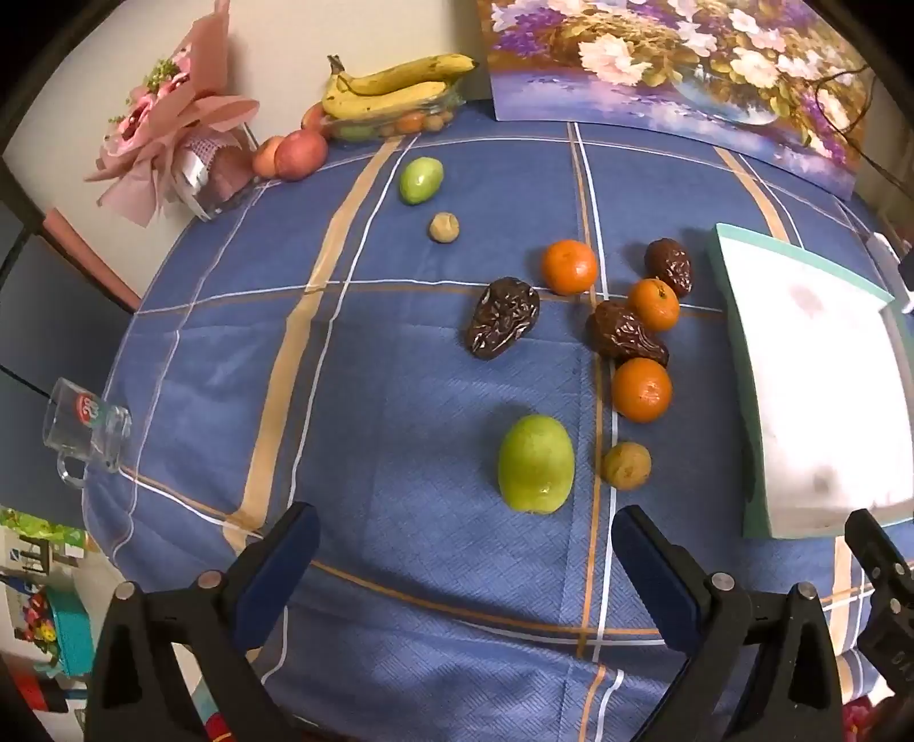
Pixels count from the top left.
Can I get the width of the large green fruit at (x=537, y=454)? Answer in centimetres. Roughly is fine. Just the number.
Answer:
4
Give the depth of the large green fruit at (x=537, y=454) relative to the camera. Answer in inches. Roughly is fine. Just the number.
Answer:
6
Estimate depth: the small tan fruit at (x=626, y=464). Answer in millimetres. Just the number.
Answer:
160
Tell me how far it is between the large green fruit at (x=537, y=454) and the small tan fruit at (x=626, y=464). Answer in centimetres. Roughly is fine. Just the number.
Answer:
5
